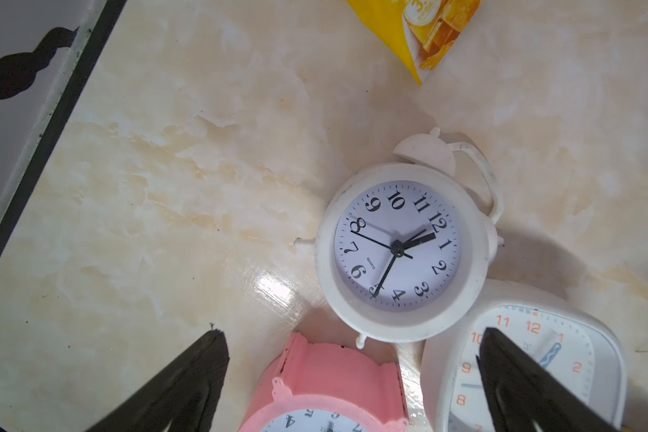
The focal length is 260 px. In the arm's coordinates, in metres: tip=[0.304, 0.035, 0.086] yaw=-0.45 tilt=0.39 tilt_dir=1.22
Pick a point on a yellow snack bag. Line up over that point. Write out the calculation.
Yellow snack bag: pixel (417, 7)
Spot straight below the gripper: (351, 294)
Gap right in the picture ≈ 0.033 m
Gap up in the picture ≈ 0.135 m
Picture right, in the arm's axes = (cos(yaw), sin(yaw)) = (cos(-0.45), sin(-0.45)) = (0.900, -0.435)
Picture up, in the arm's axes = (-sin(yaw), cos(yaw)) = (0.435, 0.900)
Move = gap right × picture right + gap up × picture up = 0.033 × (0.900, -0.435) + 0.135 × (0.435, 0.900) = (0.088, 0.107) m
New position = tip + move = (0.304, 0.035) + (0.088, 0.107) = (0.392, 0.142) m
Length of the move = √(0.088² + 0.107²) = 0.139 m
Already lined up (within 0.02 m)? 0.139 ≥ 0.02, so no
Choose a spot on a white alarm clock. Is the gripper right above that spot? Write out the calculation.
White alarm clock: pixel (406, 240)
Spot straight below the gripper: (351, 294)
Gap right in the picture ≈ 0.029 m
Gap up in the picture ≈ 0.025 m
Picture right, in the arm's axes = (cos(yaw), sin(yaw)) = (cos(-0.45), sin(-0.45)) = (0.900, -0.435)
Picture up, in the arm's axes = (-sin(yaw), cos(yaw)) = (0.435, 0.900)
Move = gap right × picture right + gap up × picture up = 0.029 × (0.900, -0.435) + 0.025 × (0.435, 0.900) = (0.037, 0.010) m
New position = tip + move = (0.304, 0.035) + (0.037, 0.010) = (0.341, 0.045) m
Length of the move = √(0.037² + 0.010²) = 0.038 m
Lined up (within 0.02 m)? 0.038 ≥ 0.02, so no
